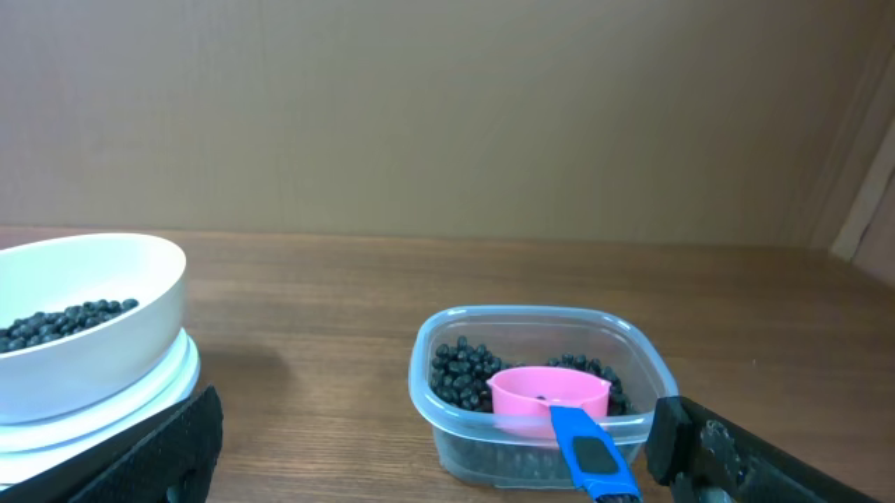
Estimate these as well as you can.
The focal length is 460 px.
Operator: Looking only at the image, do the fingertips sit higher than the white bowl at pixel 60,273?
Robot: No.
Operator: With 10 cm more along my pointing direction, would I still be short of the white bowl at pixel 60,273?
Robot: Yes.
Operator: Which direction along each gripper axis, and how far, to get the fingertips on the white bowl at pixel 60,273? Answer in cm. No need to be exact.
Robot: You'd move 31 cm to the left, 9 cm down and 25 cm forward.
